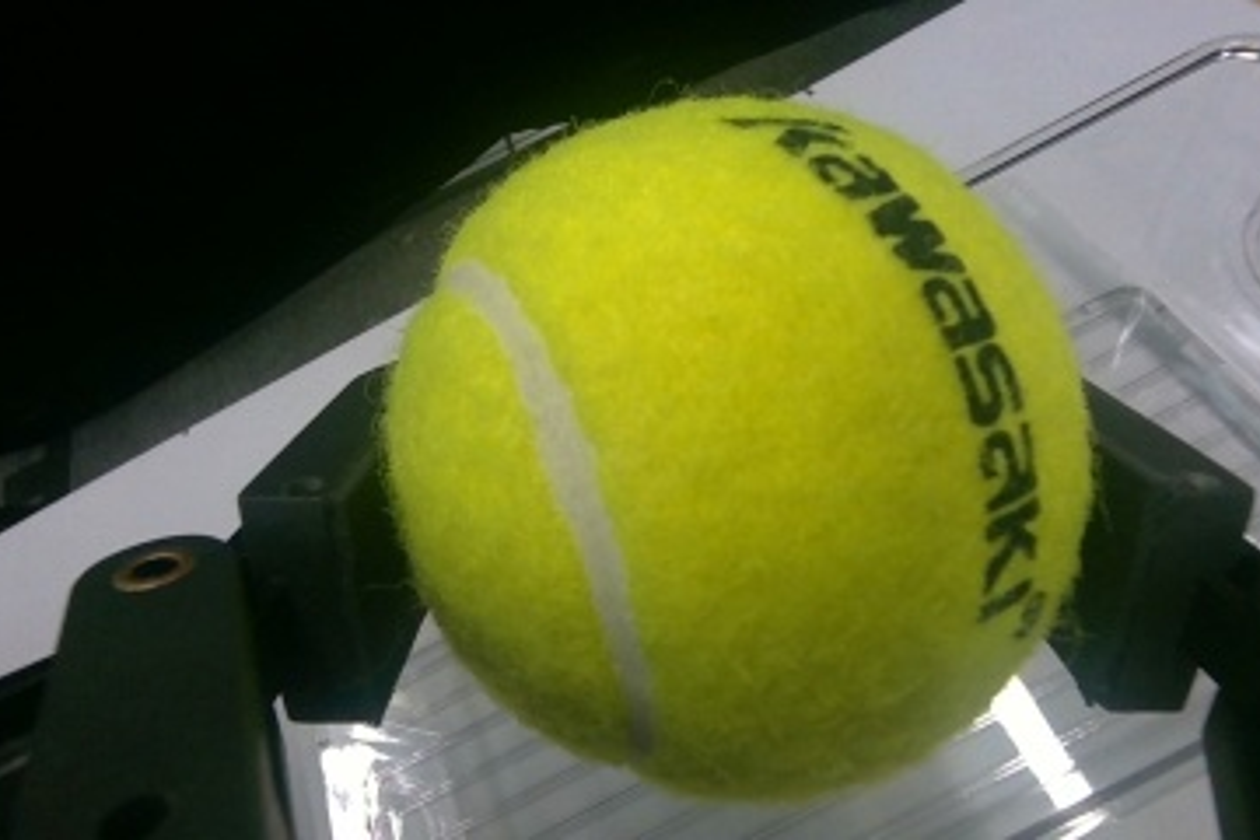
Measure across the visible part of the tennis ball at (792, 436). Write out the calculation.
Real span ≈ 5.0 cm
Opposite edges: (405, 533), (1077, 365)
Apparent span = √((1077 − 405)² + (533 − 365)²) = 693 px
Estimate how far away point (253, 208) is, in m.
1.062
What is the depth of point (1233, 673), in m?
0.066
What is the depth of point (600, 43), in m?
1.083
